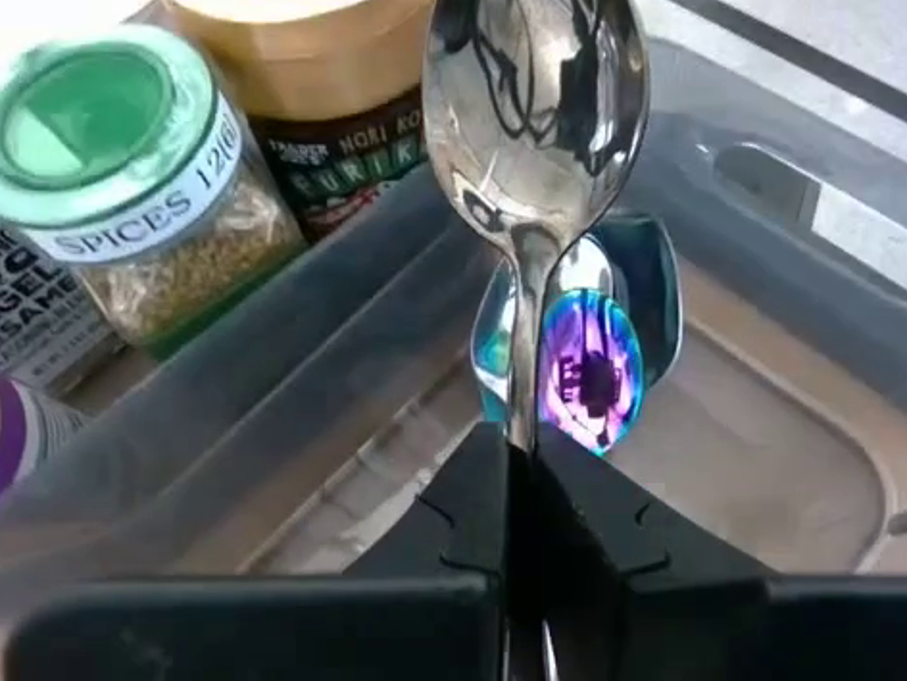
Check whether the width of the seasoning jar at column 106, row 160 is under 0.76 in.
nope

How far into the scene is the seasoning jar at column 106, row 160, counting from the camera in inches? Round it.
around 4 in

